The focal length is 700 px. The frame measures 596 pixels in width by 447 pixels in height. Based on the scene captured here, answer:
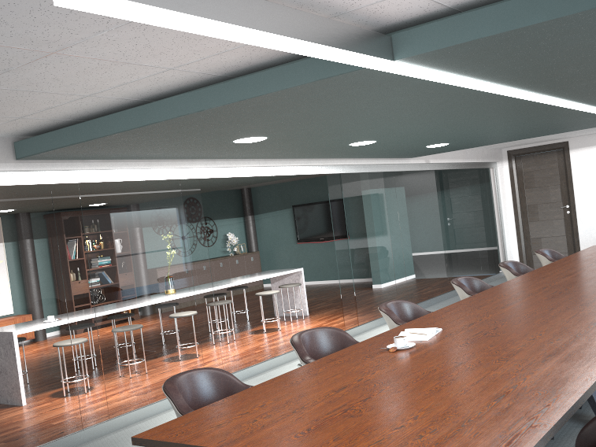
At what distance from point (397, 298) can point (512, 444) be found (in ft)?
22.8

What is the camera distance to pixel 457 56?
3039 mm

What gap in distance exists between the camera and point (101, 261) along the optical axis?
5316 millimetres

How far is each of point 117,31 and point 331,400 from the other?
5.29 feet

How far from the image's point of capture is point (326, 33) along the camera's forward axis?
2577 millimetres

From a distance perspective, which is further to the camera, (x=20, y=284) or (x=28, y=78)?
(x=20, y=284)

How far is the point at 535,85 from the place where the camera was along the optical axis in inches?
164

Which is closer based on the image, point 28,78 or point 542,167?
point 28,78

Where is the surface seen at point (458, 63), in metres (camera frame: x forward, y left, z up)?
(3.20, -0.74, 0.73)

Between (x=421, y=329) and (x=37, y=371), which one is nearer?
(x=421, y=329)

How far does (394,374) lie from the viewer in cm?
296

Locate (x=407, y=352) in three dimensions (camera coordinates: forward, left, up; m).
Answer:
(3.38, -0.53, -0.63)

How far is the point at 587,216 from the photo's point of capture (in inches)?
446

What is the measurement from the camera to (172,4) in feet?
6.44

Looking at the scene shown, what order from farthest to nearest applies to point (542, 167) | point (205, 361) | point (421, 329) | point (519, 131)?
point (542, 167) → point (519, 131) → point (205, 361) → point (421, 329)

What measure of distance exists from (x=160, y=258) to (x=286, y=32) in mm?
3696

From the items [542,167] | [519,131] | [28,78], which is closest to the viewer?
[28,78]

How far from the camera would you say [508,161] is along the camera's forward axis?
12042 millimetres

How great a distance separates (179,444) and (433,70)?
2024mm

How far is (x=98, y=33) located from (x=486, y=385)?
1962mm

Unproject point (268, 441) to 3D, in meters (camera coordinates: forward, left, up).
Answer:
(2.27, 0.10, -0.71)

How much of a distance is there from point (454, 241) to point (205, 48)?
7.95 m

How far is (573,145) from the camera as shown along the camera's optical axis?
1138 cm
